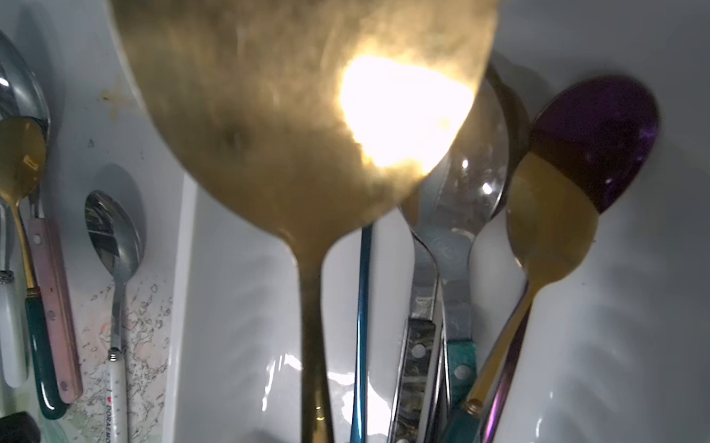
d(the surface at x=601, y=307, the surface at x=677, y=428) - 4.3 cm
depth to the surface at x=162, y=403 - 20.6 cm
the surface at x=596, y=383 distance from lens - 16.0 cm
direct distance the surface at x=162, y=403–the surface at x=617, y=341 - 24.1 cm
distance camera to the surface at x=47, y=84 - 19.9 cm
